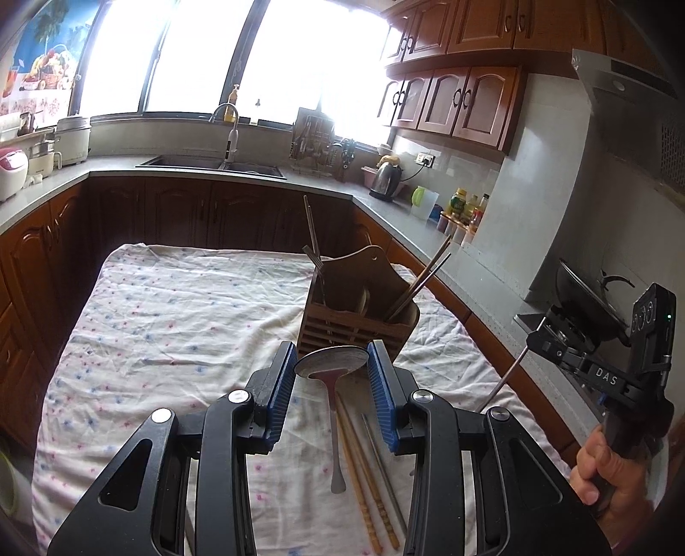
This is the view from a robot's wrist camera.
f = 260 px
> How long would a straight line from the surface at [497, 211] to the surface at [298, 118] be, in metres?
1.26m.
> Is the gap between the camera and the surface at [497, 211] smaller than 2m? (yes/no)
Yes.
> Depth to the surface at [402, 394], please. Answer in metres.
0.08m.
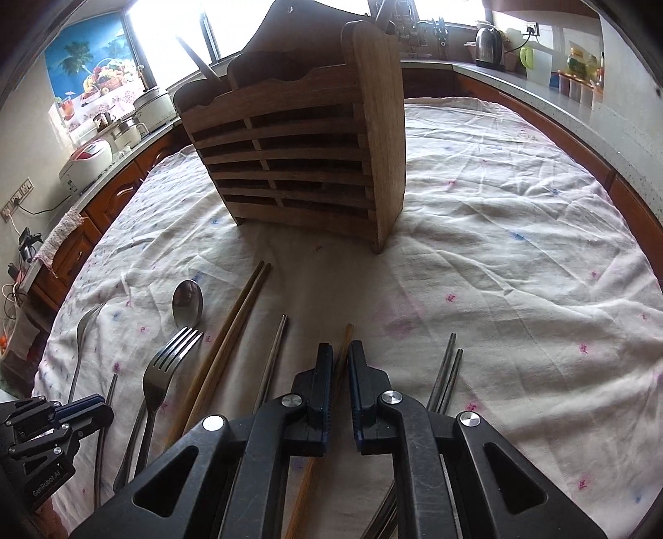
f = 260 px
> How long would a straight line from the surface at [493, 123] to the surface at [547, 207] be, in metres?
0.22m.
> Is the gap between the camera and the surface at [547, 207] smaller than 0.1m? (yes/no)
No.
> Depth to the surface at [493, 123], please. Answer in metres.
0.28m.
